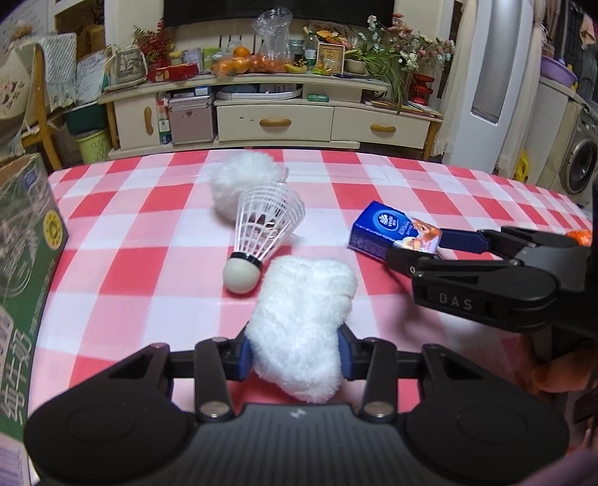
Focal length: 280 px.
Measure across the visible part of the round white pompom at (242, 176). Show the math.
Actual size ≈ 6.1 cm
Opposite edges: (213, 202), (268, 155)
Apparent size = sqrt((268 - 213)^2 + (202 - 155)^2) = 72 px
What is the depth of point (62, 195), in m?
0.273
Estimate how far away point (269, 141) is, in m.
1.149
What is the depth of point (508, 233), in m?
0.173
